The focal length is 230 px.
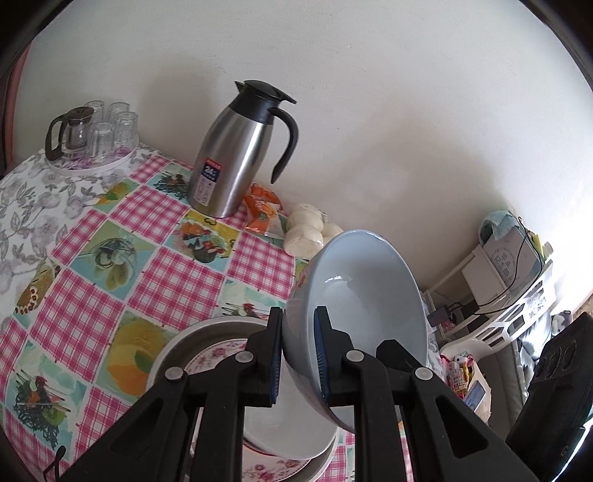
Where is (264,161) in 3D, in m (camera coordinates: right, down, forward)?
(-0.077, -0.232, 0.525)

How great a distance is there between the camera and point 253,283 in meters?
0.387

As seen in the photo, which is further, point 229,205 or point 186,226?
point 229,205

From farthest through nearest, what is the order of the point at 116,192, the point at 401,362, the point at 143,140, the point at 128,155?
the point at 143,140, the point at 128,155, the point at 116,192, the point at 401,362

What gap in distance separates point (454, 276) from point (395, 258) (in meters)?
0.783

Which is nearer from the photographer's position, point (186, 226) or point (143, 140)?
point (186, 226)

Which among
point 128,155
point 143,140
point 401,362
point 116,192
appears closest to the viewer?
point 401,362

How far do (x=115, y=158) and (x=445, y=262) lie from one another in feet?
3.429

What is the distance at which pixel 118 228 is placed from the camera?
0.969 feet

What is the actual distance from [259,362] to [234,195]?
398mm

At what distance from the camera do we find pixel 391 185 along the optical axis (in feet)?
1.788

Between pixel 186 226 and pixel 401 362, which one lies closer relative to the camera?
pixel 401 362

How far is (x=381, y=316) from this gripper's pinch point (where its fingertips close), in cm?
7.0

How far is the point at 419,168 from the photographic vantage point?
0.503 meters

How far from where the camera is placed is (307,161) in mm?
521

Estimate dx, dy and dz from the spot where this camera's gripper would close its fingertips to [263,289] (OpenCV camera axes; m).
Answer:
(-0.056, 0.025, 0.261)

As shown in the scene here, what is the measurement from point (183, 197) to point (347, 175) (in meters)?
0.393

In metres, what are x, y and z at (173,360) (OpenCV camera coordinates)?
(-0.126, 0.108, 0.192)

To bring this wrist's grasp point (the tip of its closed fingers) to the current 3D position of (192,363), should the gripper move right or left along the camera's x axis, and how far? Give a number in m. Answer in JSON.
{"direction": "left", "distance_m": 0.108}

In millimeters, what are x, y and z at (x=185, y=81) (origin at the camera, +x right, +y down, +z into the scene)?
(-265, -415, 378)

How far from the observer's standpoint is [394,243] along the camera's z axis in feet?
2.190

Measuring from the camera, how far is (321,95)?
0.411m

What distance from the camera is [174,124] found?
44.8cm

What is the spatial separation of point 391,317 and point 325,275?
0.203ft

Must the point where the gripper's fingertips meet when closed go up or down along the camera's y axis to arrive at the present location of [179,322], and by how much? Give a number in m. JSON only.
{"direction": "down", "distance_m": 0.058}

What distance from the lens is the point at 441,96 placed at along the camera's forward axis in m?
0.364

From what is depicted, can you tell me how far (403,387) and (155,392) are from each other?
0.084 metres
